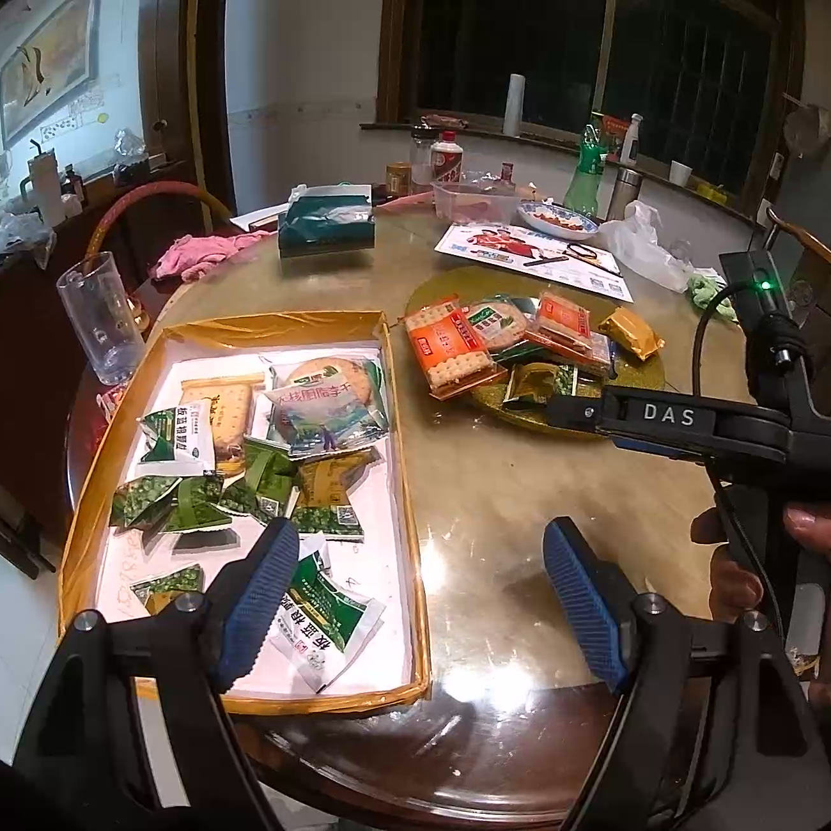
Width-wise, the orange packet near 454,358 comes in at 5.8 centimeters.
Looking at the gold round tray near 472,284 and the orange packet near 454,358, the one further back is the gold round tray.
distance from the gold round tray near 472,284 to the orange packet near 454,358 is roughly 21.4 centimeters
